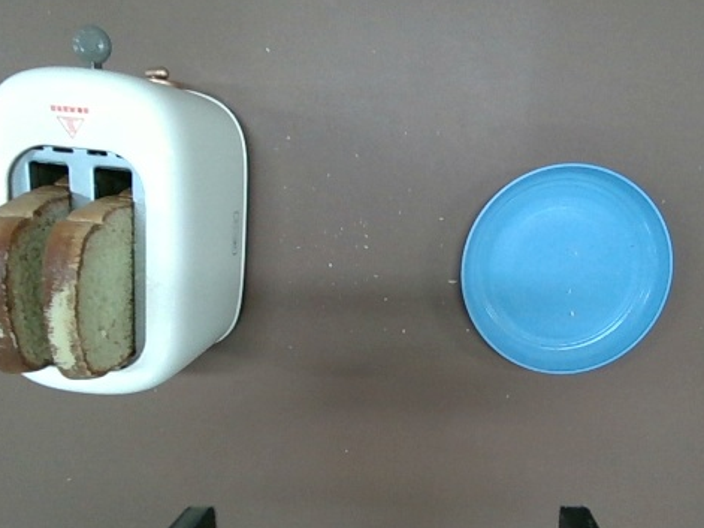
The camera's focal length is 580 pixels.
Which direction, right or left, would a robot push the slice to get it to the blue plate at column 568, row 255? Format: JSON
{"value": "right"}
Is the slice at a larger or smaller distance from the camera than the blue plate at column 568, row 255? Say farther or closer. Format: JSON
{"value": "closer"}
